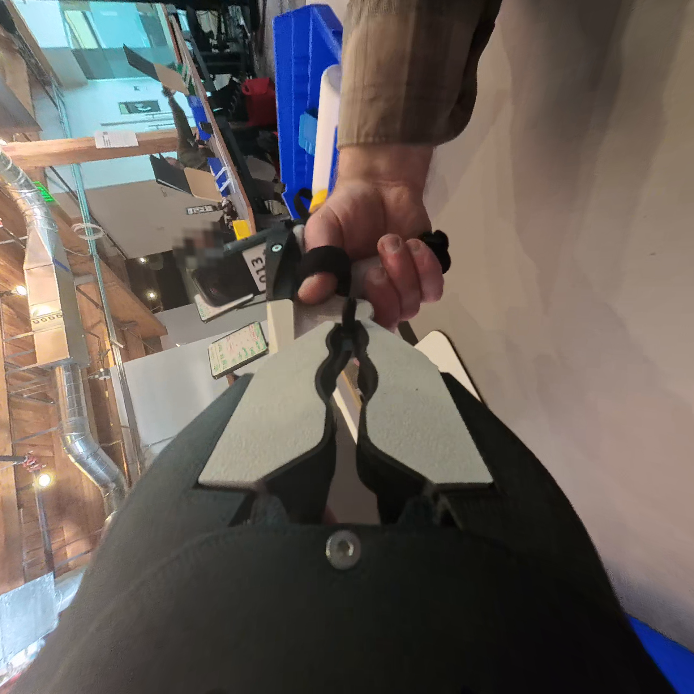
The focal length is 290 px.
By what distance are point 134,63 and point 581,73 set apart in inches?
146.63

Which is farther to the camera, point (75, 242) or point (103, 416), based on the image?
point (75, 242)

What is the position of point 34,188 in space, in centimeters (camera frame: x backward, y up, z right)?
(-324.7, 176.7, -348.4)

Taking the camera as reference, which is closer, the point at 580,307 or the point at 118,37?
the point at 580,307

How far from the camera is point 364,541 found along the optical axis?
0.05m

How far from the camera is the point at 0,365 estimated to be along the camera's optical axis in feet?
8.29

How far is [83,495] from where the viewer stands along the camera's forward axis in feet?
10.62

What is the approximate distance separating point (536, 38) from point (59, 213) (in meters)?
6.46

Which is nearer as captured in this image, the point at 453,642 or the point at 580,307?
the point at 453,642

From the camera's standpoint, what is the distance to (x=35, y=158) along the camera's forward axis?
328.7 cm

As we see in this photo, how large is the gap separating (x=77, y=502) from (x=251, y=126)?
4.32 m

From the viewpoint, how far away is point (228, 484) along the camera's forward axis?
6.3cm

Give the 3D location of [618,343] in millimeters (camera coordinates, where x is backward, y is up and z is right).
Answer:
(-232, 3, 216)

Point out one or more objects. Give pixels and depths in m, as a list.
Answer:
- white roll (326, 124): 0.405 m

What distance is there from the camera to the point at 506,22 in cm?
23.3

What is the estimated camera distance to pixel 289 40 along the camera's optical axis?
1.326ft

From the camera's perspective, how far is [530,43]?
22.0cm

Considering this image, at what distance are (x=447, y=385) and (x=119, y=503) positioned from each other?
398.8 cm
